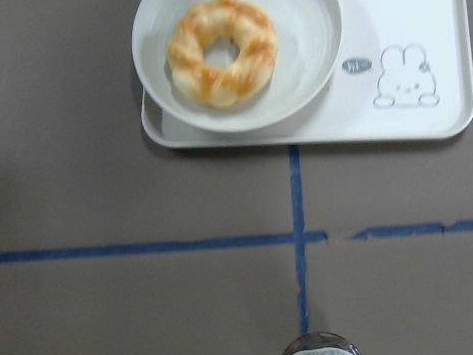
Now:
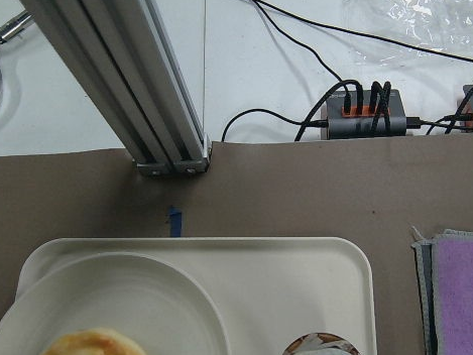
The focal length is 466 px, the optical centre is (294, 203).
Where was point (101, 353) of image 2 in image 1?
[233, 10]
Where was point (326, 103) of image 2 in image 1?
out of view
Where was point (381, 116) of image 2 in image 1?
out of view
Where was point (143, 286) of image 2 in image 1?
out of view
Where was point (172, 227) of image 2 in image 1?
out of view
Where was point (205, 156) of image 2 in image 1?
out of view
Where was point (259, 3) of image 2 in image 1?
out of view
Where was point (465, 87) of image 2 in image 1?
out of view
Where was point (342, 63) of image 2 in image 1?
out of view
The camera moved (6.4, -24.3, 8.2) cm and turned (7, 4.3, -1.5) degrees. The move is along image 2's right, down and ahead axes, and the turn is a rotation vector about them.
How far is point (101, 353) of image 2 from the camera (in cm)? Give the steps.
Match in image 1: (233, 10)
Lens distortion: small
Corrected for the turn = (233, 10) rotated by (-7, -4.3, 1.5) degrees = (205, 70)
Shift in y = 70 − 353 = -283 px
Pixels from centre = 70 − 203 = -133 px
Depth = (focal length × move down − pixels from centre × move ahead) / shift = (466 × (-24.3) − (-133) × 8.2) / (-283) = (-11323.8 − (-1090.6)) / (-283) = -10233.2 / (-283) = 36.2 cm
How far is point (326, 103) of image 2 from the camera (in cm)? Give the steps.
Match in image 1: out of view, so can't triangulate
Depth ≈ 57.7 cm
